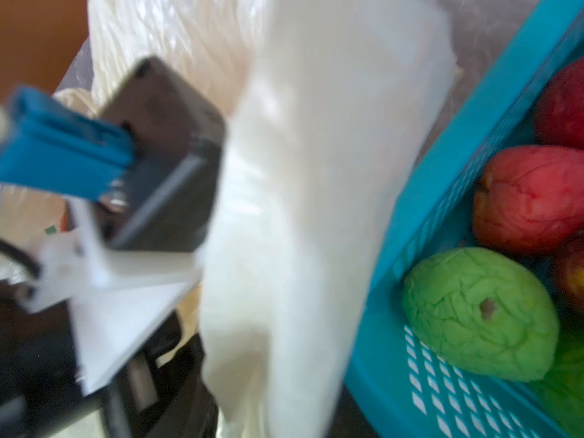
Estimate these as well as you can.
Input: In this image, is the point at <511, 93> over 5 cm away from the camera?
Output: Yes
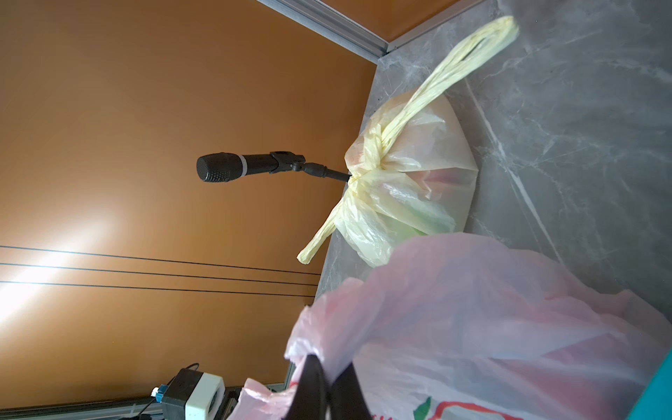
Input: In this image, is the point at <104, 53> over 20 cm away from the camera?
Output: Yes
